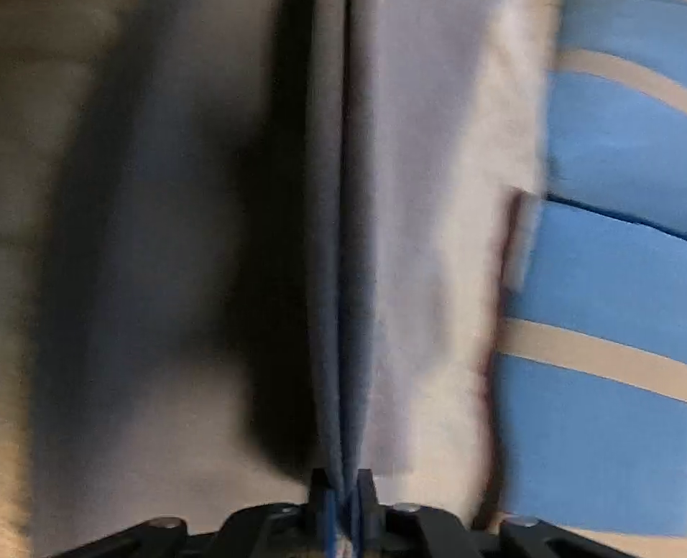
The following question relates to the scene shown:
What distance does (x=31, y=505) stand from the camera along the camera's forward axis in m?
0.12

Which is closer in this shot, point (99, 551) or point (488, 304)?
point (99, 551)

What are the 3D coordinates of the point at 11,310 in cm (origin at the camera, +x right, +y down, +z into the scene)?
(-9.2, 0.6, 12.7)

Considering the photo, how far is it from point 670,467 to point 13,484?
2.100 ft

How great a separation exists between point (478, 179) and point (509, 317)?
181mm

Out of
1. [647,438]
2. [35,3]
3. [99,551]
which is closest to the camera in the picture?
[99,551]

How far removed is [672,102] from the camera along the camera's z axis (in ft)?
1.94

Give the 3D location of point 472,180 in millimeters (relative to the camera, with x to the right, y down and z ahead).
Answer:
(114, -90, 462)

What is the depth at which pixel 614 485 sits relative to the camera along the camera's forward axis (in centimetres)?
51.0

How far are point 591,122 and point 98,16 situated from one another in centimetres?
61.5

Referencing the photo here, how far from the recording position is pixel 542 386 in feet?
1.80

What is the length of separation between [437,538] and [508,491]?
0.51m

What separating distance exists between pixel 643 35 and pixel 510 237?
14.98 inches

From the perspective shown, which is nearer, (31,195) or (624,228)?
(31,195)

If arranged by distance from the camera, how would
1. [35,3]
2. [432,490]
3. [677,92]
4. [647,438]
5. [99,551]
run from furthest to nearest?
[677,92] → [647,438] → [432,490] → [35,3] → [99,551]

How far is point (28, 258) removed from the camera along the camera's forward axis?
5.07 inches

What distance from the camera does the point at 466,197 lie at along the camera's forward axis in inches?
17.81

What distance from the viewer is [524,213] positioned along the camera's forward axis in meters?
0.60

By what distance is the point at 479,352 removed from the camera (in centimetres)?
52.7

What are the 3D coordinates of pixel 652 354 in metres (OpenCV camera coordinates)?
(0.360, 0.077, 0.541)

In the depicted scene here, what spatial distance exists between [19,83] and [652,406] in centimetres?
63.5

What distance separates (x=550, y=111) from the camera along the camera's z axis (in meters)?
0.62

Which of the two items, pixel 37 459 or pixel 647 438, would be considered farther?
pixel 647 438
